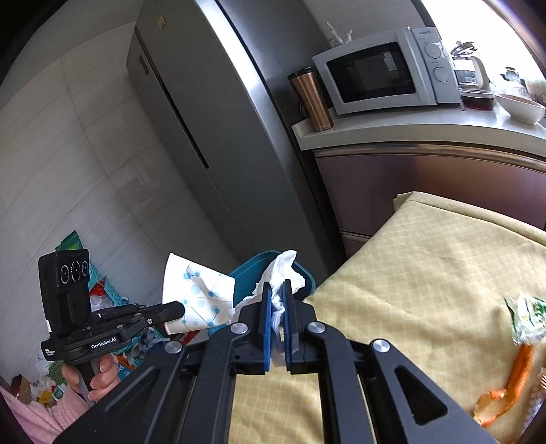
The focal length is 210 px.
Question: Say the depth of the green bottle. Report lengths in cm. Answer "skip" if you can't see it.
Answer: skip

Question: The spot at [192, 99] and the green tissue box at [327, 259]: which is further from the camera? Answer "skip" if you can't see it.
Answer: skip

